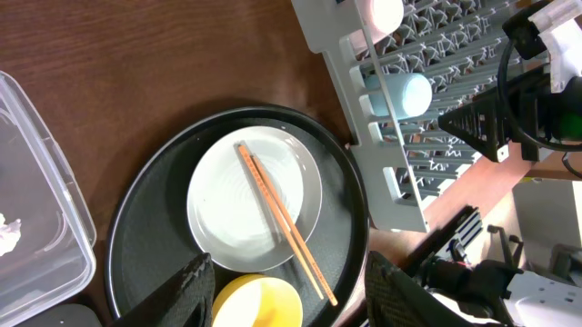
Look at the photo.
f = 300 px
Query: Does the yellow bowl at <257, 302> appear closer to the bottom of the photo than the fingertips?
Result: yes
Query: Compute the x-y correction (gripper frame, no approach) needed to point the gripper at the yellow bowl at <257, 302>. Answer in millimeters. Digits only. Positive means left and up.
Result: +45, -263
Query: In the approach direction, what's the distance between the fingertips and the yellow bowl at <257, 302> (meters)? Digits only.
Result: 0.20
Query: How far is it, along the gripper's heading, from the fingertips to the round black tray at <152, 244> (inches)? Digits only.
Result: 7
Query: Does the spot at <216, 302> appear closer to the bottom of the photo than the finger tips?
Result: yes
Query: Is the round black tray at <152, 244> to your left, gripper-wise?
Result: yes
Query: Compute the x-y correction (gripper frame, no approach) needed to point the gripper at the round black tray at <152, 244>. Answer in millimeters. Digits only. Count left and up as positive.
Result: +157, -156
